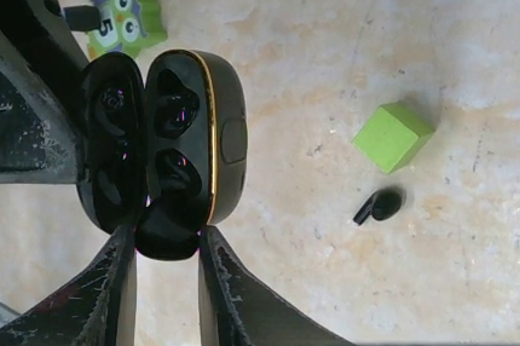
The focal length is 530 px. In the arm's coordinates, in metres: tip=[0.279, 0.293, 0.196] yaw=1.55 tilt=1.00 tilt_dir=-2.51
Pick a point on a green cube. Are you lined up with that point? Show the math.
Green cube: pixel (396, 133)
Going straight down, the gripper lands at: (170, 234)
Gap right in the image ≈ 0.005 m
Gap up in the image ≈ 0.021 m
Image right, in the arm's axes = (cos(yaw), sin(yaw)) = (cos(1.55), sin(1.55)) = (0.021, 1.000)
Image up, in the arm's axes = (-sin(yaw), cos(yaw)) = (-1.000, 0.021)
Move = gap right × image right + gap up × image up = 0.005 × (0.021, 1.000) + 0.021 × (-1.000, 0.021) = (-0.021, 0.005) m
Goal = tip + move = (0.279, 0.293) + (-0.021, 0.005) = (0.258, 0.298) m
Distance to move = √((-0.021)² + 0.005²) = 0.022 m
Lined up (within 0.02 m)? 0.022 ≥ 0.02, so no
